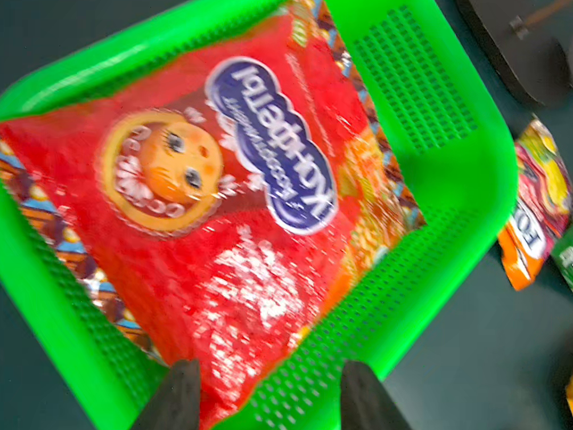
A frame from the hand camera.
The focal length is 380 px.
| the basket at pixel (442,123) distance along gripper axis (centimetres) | 28.0 |
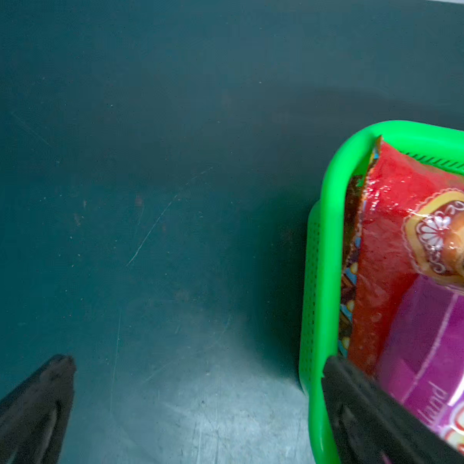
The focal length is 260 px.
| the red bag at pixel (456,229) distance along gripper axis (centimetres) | 9.0 |
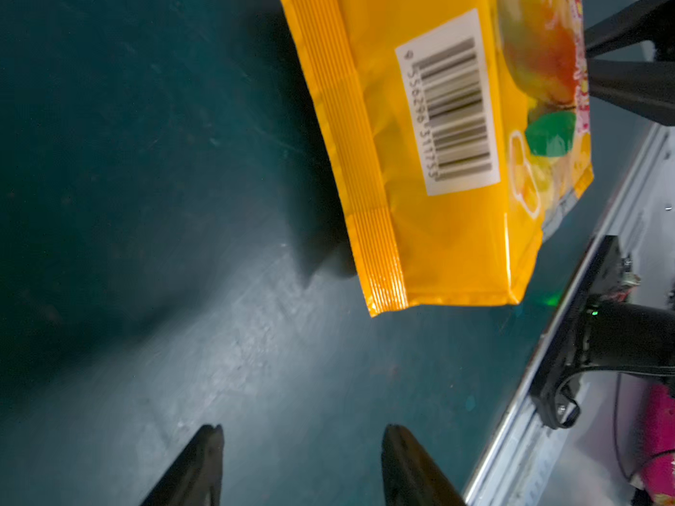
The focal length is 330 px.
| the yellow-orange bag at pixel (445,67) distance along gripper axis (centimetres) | 5.3 |
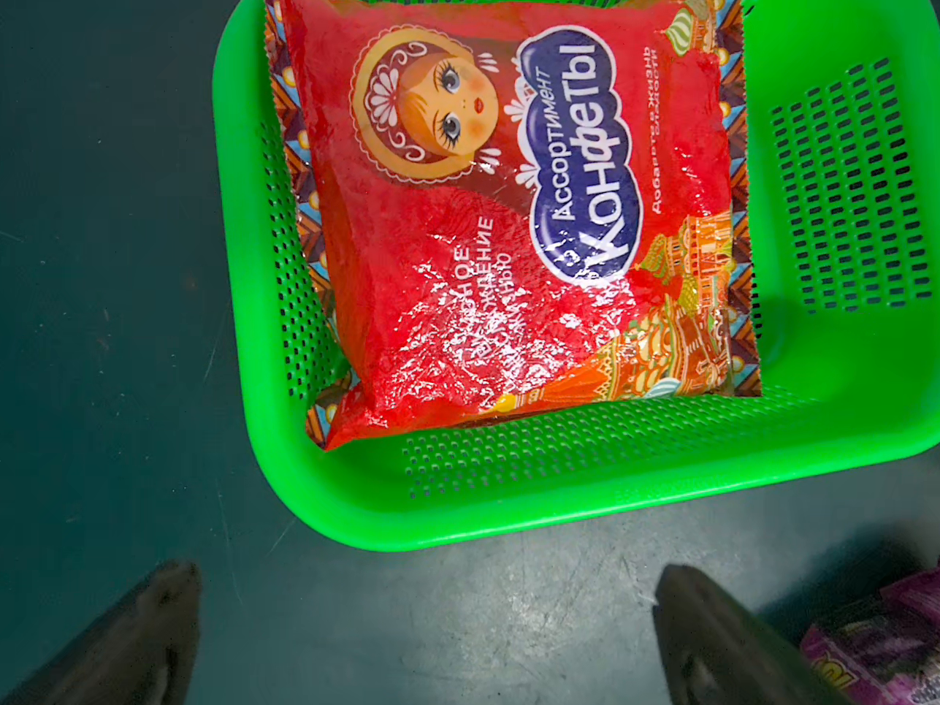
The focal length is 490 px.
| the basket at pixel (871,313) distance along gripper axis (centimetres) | 19.4 |
